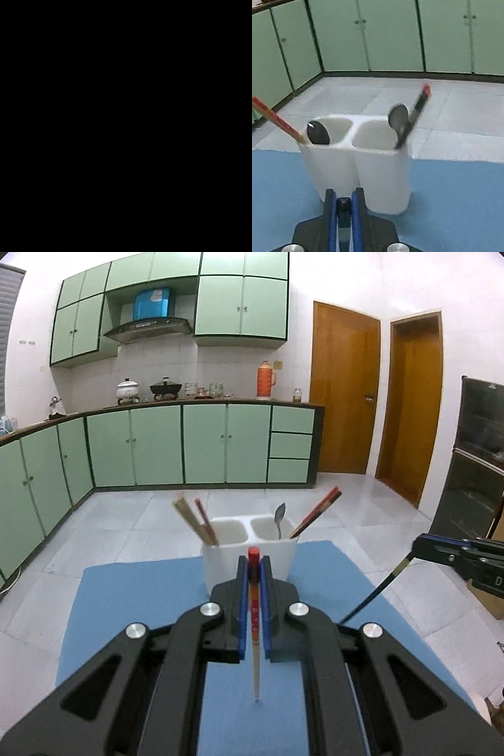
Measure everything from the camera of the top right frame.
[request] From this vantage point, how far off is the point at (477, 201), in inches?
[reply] Maybe 15.3 in.
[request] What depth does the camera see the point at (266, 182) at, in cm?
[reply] That's 48.9 cm.
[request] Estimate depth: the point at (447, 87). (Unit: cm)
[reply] It's 192.6 cm away.
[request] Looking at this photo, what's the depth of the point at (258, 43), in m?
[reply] Roughly 1.748 m.
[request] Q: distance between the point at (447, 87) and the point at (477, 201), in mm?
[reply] Looks like 1619 mm.
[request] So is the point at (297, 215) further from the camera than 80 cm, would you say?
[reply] no
